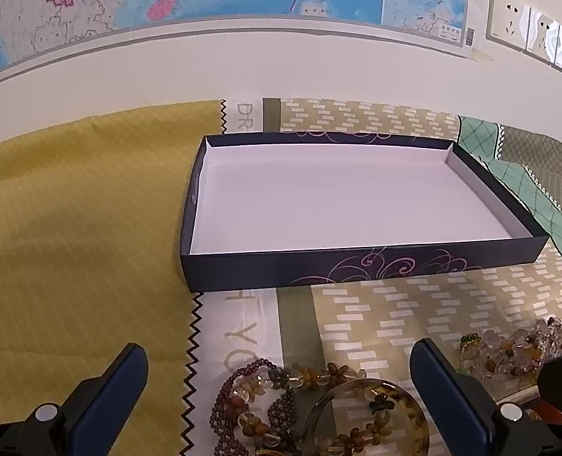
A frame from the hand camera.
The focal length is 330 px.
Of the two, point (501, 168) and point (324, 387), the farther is point (501, 168).
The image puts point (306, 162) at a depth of 334 mm.
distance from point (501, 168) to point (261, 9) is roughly 376 mm
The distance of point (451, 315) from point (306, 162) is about 211 mm.
